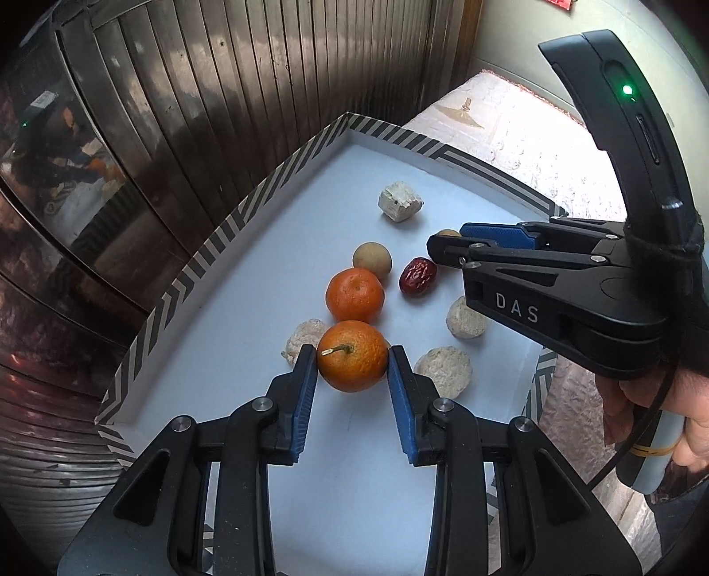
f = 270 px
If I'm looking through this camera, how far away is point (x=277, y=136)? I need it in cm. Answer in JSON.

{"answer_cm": 27.1}

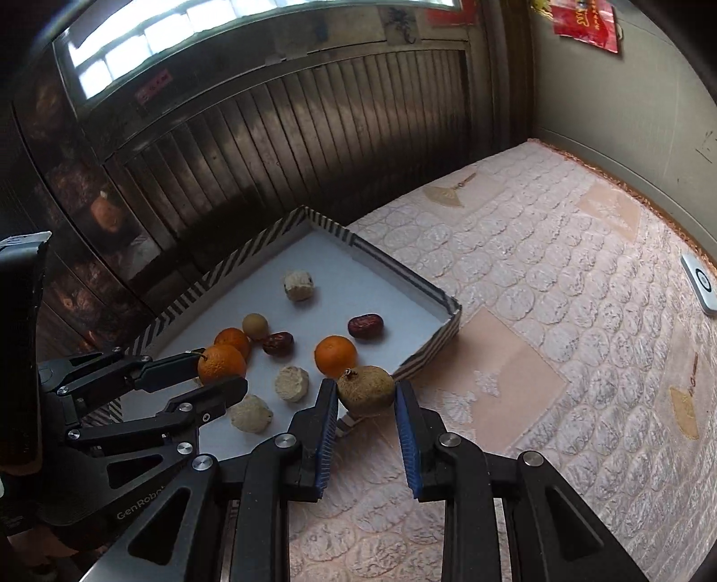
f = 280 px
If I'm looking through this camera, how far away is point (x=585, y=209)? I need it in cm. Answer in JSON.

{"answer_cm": 26.5}

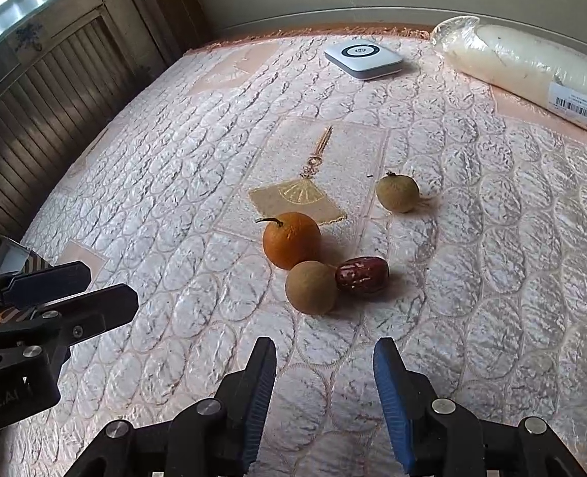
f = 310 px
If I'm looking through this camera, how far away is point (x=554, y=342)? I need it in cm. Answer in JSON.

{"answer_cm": 11.3}

